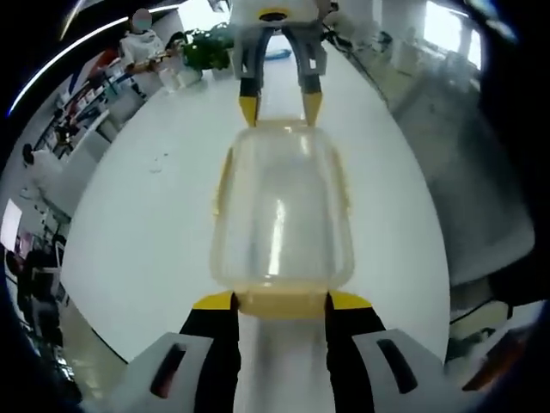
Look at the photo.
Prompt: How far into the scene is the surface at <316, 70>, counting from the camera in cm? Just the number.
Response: 15.2

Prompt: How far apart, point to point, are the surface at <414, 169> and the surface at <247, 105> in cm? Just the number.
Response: 31.7

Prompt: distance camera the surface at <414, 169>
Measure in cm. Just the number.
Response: 27.9

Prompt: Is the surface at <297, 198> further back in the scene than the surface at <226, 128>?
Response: no

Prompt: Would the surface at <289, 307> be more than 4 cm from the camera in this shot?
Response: yes

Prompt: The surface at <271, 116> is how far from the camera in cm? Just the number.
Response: 40.1

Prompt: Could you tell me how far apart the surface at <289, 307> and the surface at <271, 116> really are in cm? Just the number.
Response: 40.9

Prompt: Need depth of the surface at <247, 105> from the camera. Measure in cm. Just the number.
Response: 18.3

